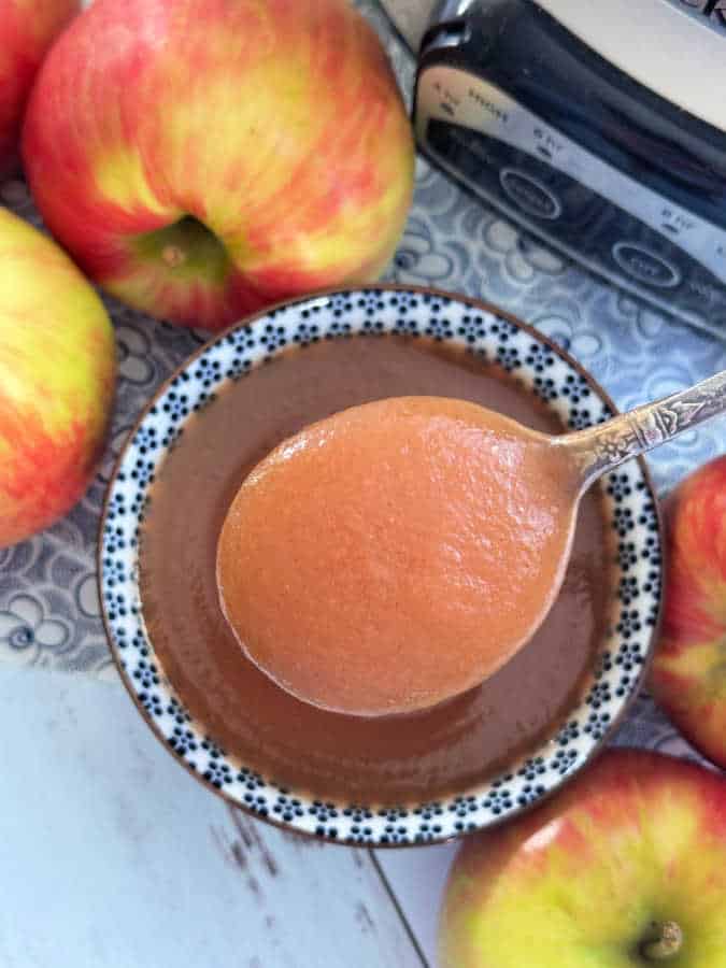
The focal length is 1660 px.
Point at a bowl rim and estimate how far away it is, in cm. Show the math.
Location: (221, 791)
Opposite edges: (324, 292), (436, 842)
Span in the image = √((436 - 324)² + (842 - 292)²) = 561 px
Physical span ≈ 11.3 cm
Distance from the camera = focal length · physical span / span in the image = 1660 · 11.3 / 561 = 33.4 cm
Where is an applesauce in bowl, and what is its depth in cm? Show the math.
Location: (298, 735)
Opposite edges: (212, 343), (522, 808)
Span in the image = √((522 - 212)² + (808 - 343)²) = 559 px
Physical span ≈ 11.3 cm
Distance from the camera = focal length · physical span / span in the image = 1660 · 11.3 / 559 = 33.6 cm
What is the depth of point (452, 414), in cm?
30.0
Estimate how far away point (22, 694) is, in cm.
36.0
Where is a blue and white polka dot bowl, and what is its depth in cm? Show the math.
Location: (538, 381)
Opposite edges: (219, 338), (551, 789)
Span in the image = √((551 - 219)² + (789 - 338)²) = 560 px
Physical span ≈ 11.3 cm
Distance from the camera = focal length · physical span / span in the image = 1660 · 11.3 / 560 = 33.5 cm
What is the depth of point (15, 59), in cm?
33.8
